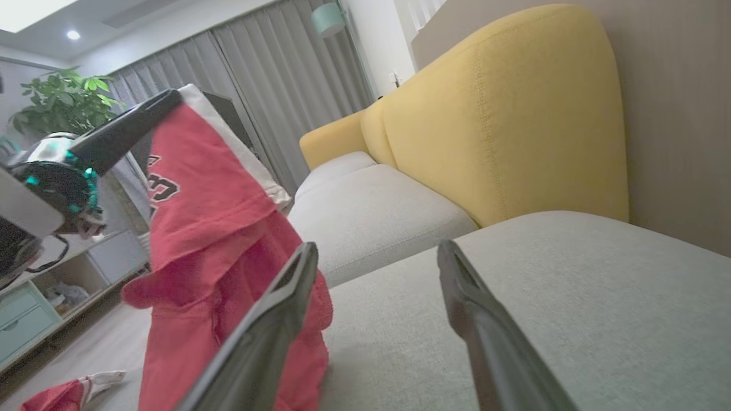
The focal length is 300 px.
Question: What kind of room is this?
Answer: A living room

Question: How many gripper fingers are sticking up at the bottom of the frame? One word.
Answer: Two

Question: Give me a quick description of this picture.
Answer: A wrist-camera view over a light grey seat with a yellow-backed sofa, where another robot arm on the left is holding up a red and white cloth, with grey curtains and a plant behind.

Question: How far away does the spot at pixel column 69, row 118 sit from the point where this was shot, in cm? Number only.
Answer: 259

